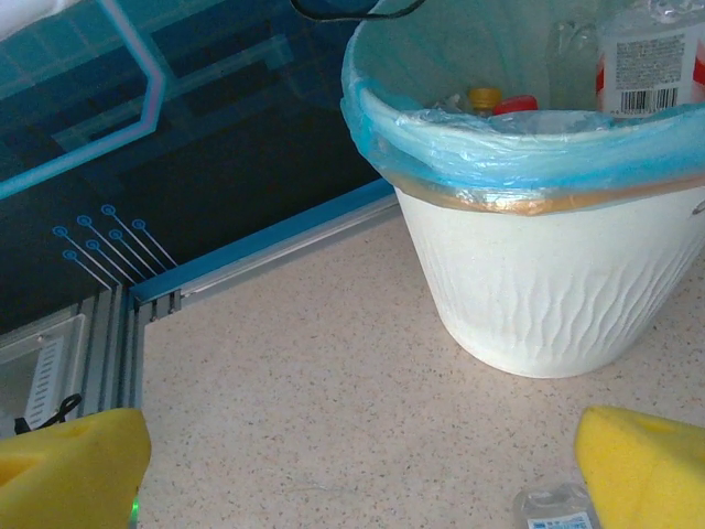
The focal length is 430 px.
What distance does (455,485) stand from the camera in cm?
38.1

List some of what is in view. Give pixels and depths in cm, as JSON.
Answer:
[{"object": "bin", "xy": [551, 276], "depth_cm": 26.6}, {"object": "blue rail", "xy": [262, 245], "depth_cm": 66.8}]

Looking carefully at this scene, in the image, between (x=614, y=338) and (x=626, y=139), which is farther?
(x=614, y=338)

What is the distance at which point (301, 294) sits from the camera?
0.563m

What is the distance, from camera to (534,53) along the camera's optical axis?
0.372 meters

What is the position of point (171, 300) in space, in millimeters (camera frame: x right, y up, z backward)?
(-277, -47, -650)

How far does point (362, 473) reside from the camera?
40.8 centimetres

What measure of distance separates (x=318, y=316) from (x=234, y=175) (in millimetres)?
235

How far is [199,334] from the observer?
56.9 centimetres

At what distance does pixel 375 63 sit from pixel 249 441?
0.385 meters

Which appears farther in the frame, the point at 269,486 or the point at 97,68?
the point at 97,68

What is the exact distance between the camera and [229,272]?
0.652 m

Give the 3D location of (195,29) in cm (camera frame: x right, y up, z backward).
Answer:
(-17.1, 25.9, -46.1)

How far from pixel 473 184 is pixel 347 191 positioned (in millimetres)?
469

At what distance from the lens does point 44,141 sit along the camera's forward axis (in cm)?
49.9

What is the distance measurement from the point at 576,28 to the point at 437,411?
0.362m

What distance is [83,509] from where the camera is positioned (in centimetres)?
7.3

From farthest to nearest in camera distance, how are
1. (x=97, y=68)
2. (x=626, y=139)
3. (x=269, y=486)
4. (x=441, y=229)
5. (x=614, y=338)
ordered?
(x=97, y=68) > (x=269, y=486) > (x=614, y=338) > (x=441, y=229) > (x=626, y=139)
